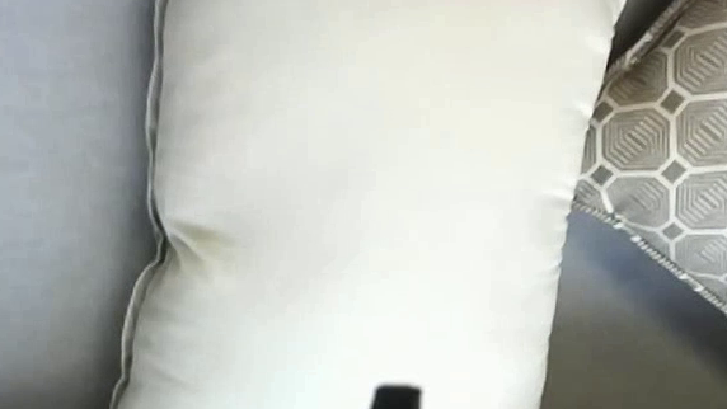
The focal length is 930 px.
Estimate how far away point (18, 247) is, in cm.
55.7
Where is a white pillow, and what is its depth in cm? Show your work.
Pixel: (369, 177)
Endpoints: (151, 163), (568, 213)
Span in pixels = √((568 - 151)² + (213 - 163)²) = 420 px
True span ≈ 23.7 cm
Distance = focal length × true span / span in pixels = 930 × 23.7 / 420 = 52.5 cm
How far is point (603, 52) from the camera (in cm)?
53.6
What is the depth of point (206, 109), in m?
0.483
